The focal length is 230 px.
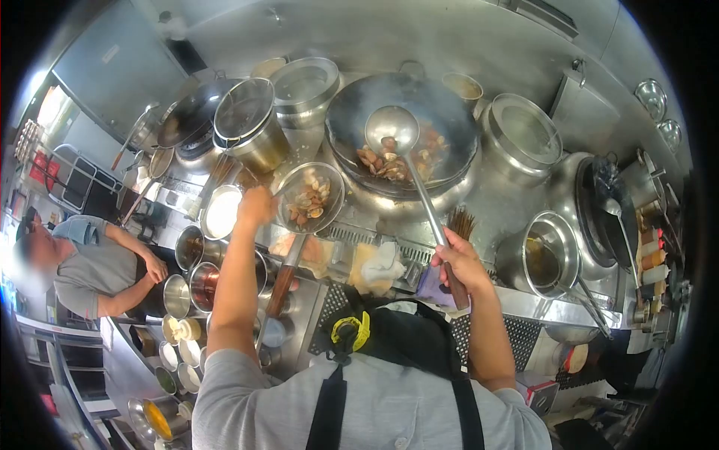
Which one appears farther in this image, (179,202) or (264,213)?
(179,202)

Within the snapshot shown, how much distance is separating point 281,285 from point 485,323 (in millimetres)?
451

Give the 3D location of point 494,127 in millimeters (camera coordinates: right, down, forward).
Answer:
(516, -352, 633)

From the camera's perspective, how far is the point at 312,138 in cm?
83.4

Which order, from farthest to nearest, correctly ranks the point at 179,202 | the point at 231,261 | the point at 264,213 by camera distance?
1. the point at 179,202
2. the point at 264,213
3. the point at 231,261

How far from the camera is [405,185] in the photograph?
0.572 m

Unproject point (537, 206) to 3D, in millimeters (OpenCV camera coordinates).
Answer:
(715, -78, 646)

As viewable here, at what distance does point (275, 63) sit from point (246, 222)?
969 mm

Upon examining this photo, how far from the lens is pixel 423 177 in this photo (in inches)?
21.98

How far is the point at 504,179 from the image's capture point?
2.264 ft

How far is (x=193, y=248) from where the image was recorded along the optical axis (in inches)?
28.35

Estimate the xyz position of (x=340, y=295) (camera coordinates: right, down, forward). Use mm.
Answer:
(-51, 423, 1381)

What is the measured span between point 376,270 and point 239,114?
670mm

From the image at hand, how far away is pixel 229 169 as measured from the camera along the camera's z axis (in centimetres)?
84.0

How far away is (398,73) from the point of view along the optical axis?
2.003 ft

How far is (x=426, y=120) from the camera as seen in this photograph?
25.44 inches

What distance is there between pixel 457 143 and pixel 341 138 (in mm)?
334

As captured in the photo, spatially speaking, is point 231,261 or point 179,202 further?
point 179,202

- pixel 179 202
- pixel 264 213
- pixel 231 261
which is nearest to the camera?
pixel 231 261

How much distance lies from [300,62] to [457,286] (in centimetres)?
103.3

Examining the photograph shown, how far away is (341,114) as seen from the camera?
62.7 cm

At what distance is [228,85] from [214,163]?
1.330 feet
